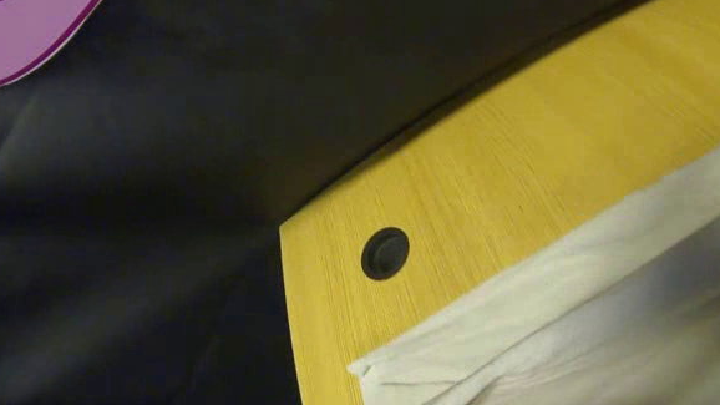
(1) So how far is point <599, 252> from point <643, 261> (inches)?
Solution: Somewhere around 0.7 inches.
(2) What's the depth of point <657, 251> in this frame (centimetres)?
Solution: Close to 11.6 centimetres.
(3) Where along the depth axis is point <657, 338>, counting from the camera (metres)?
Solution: The camera is 0.107 metres from point <657, 338>.
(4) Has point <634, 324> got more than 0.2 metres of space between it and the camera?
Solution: No.
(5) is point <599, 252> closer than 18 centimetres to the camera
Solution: Yes.
